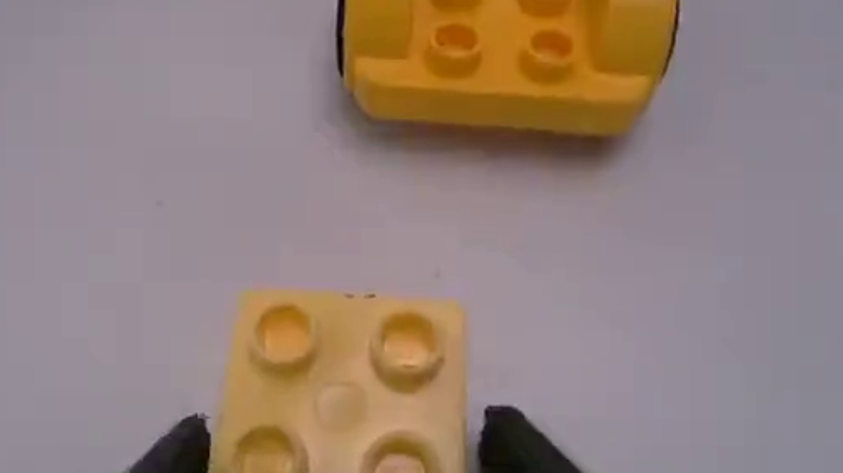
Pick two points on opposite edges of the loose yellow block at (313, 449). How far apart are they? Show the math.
Actual span ~ 3.0 cm
Endpoints: (212, 449), (467, 449)
Span in pixels = 467 - 212 = 255 px
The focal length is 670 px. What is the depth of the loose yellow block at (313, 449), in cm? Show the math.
Depth = focal length * actual span / span in pixels = 670 * 3.0 / 255 = 7.9 cm
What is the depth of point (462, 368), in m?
0.083
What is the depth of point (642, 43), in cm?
11.0
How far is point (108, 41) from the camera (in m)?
0.150
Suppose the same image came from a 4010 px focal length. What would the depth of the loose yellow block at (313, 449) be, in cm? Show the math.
Depth = focal length * actual span / span in pixels = 4010 * 3.0 / 255 = 47.2 cm
